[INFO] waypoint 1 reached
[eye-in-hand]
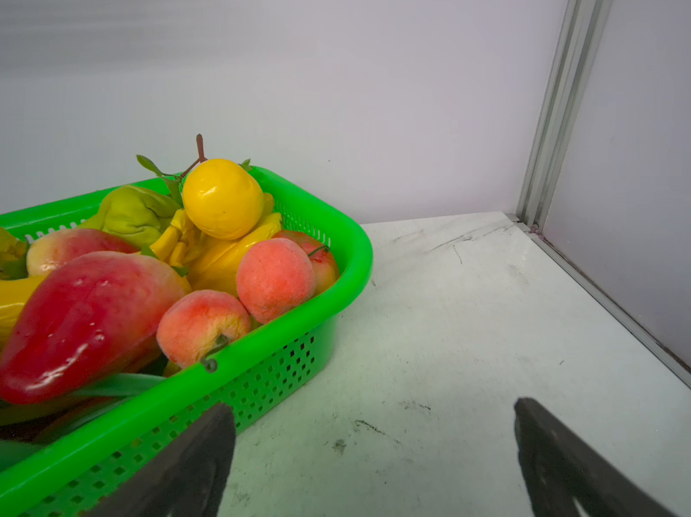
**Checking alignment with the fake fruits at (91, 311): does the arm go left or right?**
left

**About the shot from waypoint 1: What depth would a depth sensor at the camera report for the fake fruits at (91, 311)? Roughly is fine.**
about 132 millimeters

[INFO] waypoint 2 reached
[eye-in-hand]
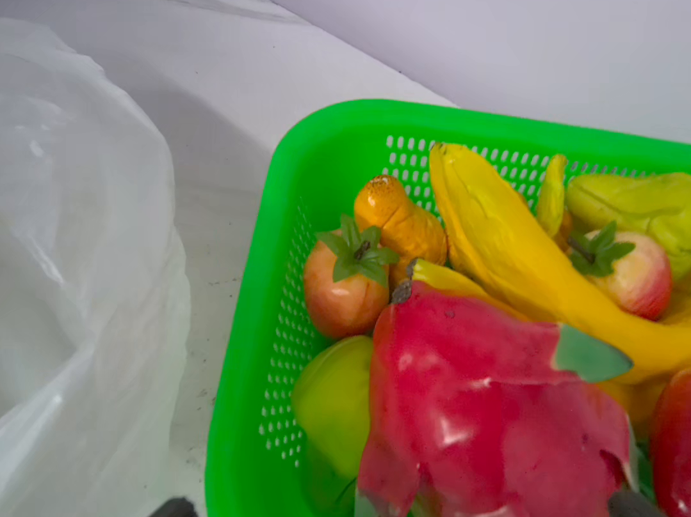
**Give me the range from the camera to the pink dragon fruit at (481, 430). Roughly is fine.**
about 138 millimeters

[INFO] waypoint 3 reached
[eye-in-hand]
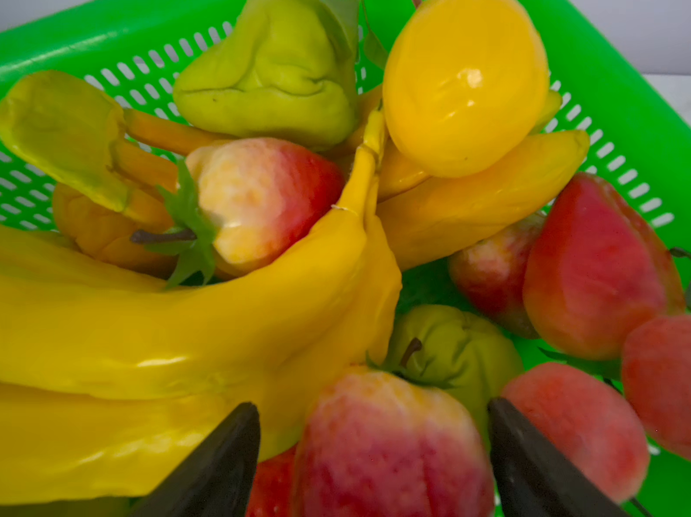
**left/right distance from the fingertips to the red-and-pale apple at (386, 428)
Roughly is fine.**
right 5 millimeters

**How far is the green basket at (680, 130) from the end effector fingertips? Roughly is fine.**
about 158 millimeters

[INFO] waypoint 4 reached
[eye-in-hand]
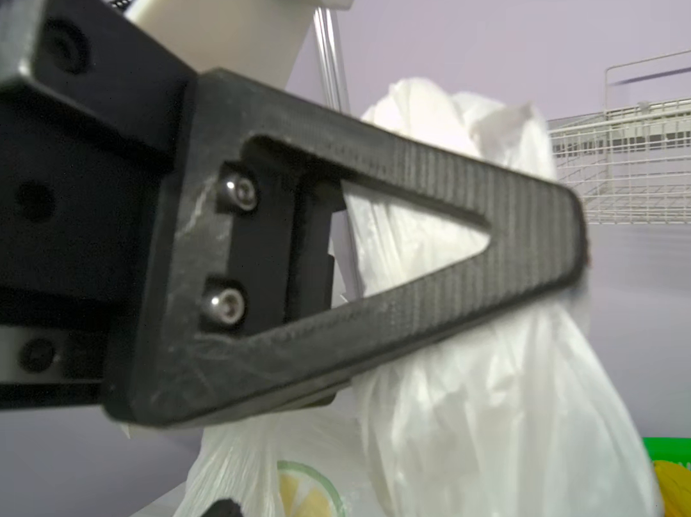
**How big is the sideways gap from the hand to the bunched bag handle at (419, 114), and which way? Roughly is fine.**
right 6 millimeters

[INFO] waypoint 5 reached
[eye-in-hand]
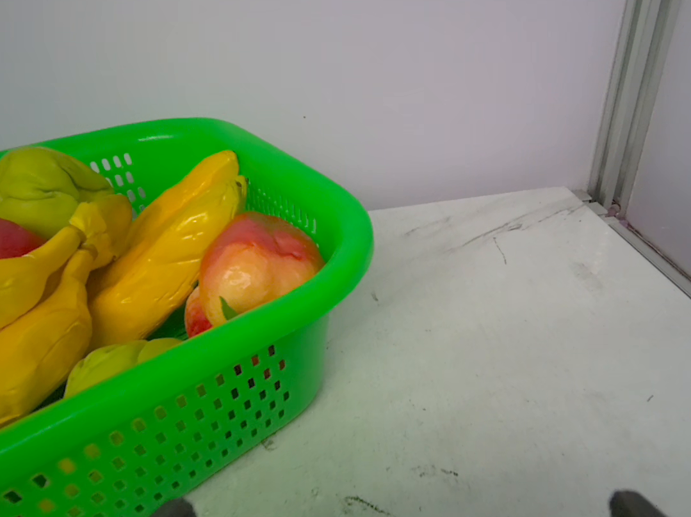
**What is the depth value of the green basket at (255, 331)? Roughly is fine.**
about 147 millimeters

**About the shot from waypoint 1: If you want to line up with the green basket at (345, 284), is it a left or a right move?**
left

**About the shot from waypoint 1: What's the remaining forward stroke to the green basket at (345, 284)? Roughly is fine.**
about 79 millimeters

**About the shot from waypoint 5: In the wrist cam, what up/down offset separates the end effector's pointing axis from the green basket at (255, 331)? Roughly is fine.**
up 4 millimeters

